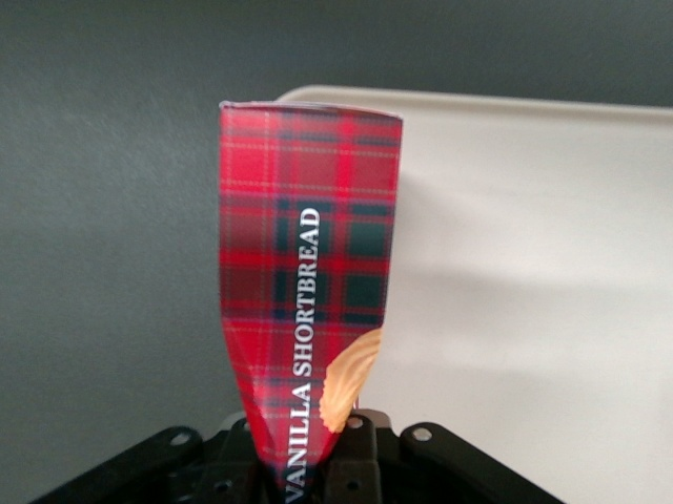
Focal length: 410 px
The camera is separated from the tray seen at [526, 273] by 23 cm.
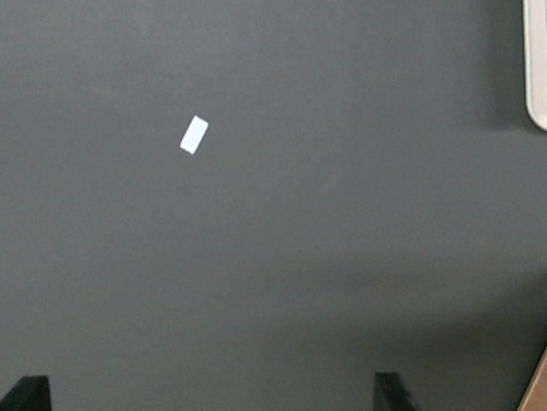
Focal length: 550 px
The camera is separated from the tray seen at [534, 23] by 57 cm.
